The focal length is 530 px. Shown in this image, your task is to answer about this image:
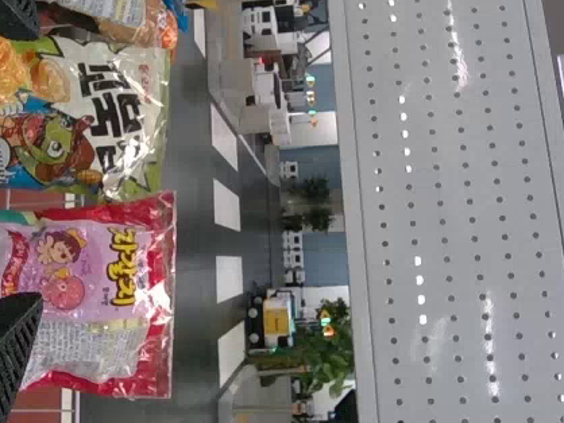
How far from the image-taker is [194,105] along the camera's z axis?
17.778 feet

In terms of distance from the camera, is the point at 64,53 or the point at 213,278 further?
the point at 213,278

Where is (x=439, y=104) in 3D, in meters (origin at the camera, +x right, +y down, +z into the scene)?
(0.139, -0.096, 0.475)

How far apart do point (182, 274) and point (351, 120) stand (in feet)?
14.597

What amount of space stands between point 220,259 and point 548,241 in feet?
19.185

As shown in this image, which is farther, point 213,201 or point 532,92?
point 213,201

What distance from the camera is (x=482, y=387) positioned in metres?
0.445

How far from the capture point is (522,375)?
0.444 m

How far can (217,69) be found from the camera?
6.222 metres

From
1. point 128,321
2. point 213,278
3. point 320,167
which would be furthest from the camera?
point 320,167

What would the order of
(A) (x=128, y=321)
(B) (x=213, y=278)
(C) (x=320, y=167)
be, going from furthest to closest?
(C) (x=320, y=167), (B) (x=213, y=278), (A) (x=128, y=321)

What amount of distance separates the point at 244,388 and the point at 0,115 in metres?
6.410

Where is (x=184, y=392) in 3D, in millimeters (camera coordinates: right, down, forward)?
(-838, 1543, 4629)

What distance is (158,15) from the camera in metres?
0.528

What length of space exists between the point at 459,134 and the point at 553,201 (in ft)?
0.309

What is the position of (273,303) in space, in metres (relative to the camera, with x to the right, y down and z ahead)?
(-0.132, 1.270, 7.517)

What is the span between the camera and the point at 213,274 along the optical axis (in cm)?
580.8

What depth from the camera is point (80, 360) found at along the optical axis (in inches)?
16.37

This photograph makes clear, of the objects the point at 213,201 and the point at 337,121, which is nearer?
the point at 337,121

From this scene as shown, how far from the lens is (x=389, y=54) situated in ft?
1.586

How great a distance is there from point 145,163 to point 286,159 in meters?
9.183

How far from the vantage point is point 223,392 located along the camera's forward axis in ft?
19.152

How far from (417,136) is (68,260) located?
0.311 metres
